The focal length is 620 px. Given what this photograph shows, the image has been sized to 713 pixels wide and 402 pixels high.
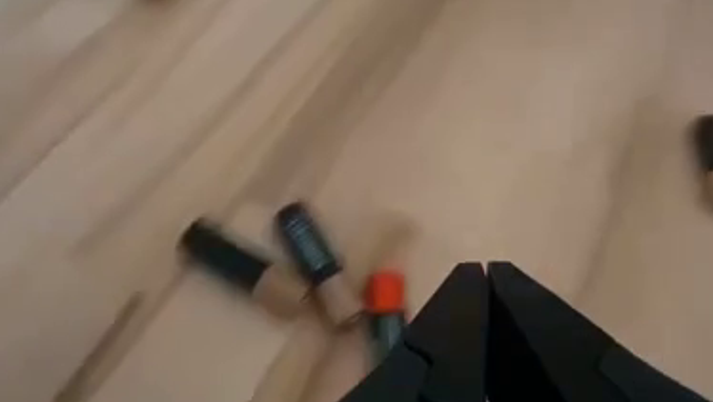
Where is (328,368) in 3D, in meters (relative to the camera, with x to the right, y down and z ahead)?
(-0.009, 0.058, 0.219)

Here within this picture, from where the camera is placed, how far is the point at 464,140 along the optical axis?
0.894 ft

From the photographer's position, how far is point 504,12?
0.312 m

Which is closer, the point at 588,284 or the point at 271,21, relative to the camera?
the point at 588,284

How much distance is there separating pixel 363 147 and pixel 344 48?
54 millimetres

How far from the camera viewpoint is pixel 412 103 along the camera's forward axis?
0.909 feet

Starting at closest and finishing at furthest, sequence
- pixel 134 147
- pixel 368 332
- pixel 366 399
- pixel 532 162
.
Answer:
pixel 366 399
pixel 368 332
pixel 134 147
pixel 532 162

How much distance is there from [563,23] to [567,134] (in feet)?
0.236

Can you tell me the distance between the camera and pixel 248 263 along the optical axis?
22.4cm

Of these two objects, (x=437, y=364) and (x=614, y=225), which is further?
(x=614, y=225)

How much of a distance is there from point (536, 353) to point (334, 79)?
221mm

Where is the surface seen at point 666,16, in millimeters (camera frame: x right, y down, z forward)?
(176, -106, 332)

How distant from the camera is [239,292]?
22.8 centimetres

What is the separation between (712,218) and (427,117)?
0.142 m

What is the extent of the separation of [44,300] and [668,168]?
0.266 meters

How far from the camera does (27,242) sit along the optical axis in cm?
22.6

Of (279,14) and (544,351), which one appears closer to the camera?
(544,351)

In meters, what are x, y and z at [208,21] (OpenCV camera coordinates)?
(-0.065, -0.080, 0.281)

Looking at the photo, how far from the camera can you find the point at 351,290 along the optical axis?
22.5cm

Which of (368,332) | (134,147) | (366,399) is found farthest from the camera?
(134,147)

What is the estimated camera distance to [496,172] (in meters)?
0.267

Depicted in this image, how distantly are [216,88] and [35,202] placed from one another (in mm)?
81

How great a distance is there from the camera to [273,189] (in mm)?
248
